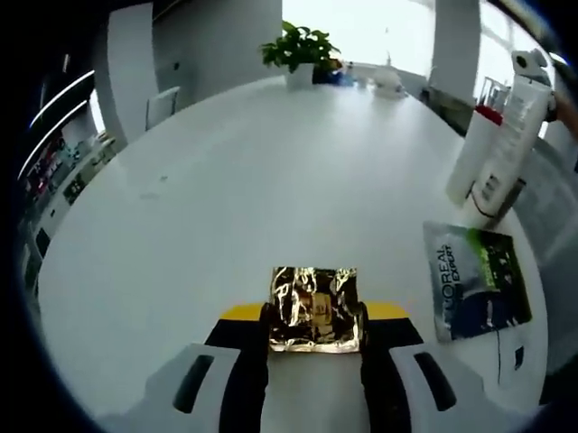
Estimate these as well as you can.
[request] Give the depth of the crinkled gold foil packet @ (313, 307) relative to the camera.
Options: 11.9 centimeters | 5.8 centimeters | 8.3 centimeters | 17.1 centimeters
[reply] 11.9 centimeters
[request] Tell me the distance from the viewpoint to the surface at (370, 100).
Options: 254.2 centimeters | 538.7 centimeters | 120.0 centimeters | 56.6 centimeters
[reply] 56.6 centimeters
[request] In this picture, how far from the camera is the white table @ (235, 180)?
Options: 22.3 centimeters | 5.2 centimeters | 10.7 centimeters | 2.5 centimeters
[reply] 22.3 centimeters
[request] Identify the one closer to the camera: the surface at (224, 67) or the surface at (317, 212).
Options: the surface at (317, 212) | the surface at (224, 67)
[reply] the surface at (317, 212)
[request] Say whether the surface at (381, 234) is located less than 40 centimeters from the camera that shot this.
Options: No | Yes
[reply] Yes
[request] Please compare the surface at (448, 236) and the surface at (187, 155) and say which is nearer to the camera.
Options: the surface at (187, 155) | the surface at (448, 236)
[reply] the surface at (448, 236)
